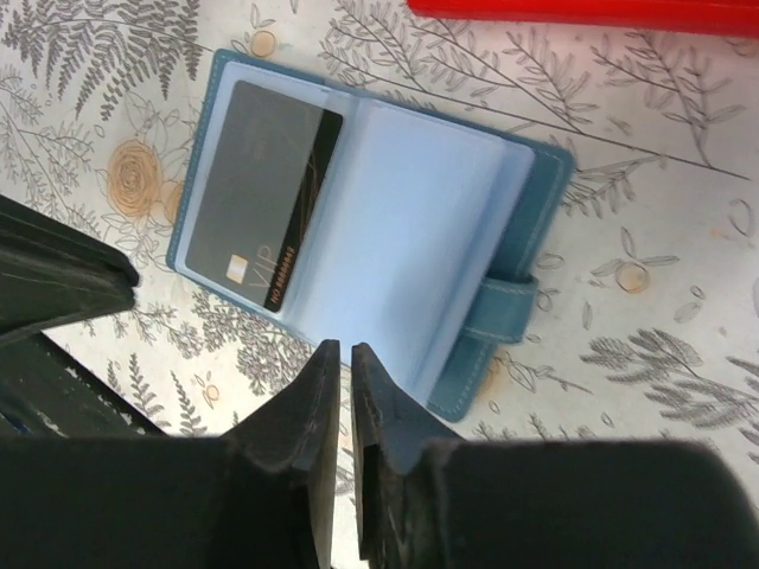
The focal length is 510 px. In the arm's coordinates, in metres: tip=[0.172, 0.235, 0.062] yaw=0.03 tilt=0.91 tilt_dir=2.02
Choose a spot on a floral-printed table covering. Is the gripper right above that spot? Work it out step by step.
Floral-printed table covering: at (683, 346)
Going straight down, the gripper lands at: (402, 332)
Offset right in the picture: about 0.088 m
Offset up in the picture: about -0.002 m
Picture right, in the arm's axes = (cos(yaw), sin(yaw)) = (cos(0.03), sin(0.03)) = (1.000, 0.030)
Picture up, in the arm's axes = (-sin(yaw), cos(yaw)) = (-0.030, 1.000)
Move = offset right * picture right + offset up * picture up = 0.088 * (1.000, 0.030) + (-0.002) * (-0.030, 1.000) = (0.088, 0.001) m
New position = tip + move = (0.172, 0.235) + (0.088, 0.001) = (0.260, 0.236) m
Length of the move = sqrt(0.088^2 + 0.001^2) = 0.088 m
Lined up (within 0.02 m)? 0.088 >= 0.02, so no
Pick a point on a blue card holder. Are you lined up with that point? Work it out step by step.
Blue card holder: at (495, 317)
Going straight down, the gripper lands at: (402, 332)
Offset right in the picture: about 0.033 m
Offset up in the picture: about 0.007 m
Picture right, in the arm's axes = (cos(yaw), sin(yaw)) = (cos(0.03), sin(0.03)) = (1.000, 0.030)
Picture up, in the arm's axes = (-sin(yaw), cos(yaw)) = (-0.030, 1.000)
Move = offset right * picture right + offset up * picture up = 0.033 * (1.000, 0.030) + 0.007 * (-0.030, 1.000) = (0.033, 0.008) m
New position = tip + move = (0.172, 0.235) + (0.033, 0.008) = (0.205, 0.243) m
Length of the move = sqrt(0.033^2 + 0.008^2) = 0.034 m
Lined up (within 0.02 m)? 0.034 >= 0.02, so no
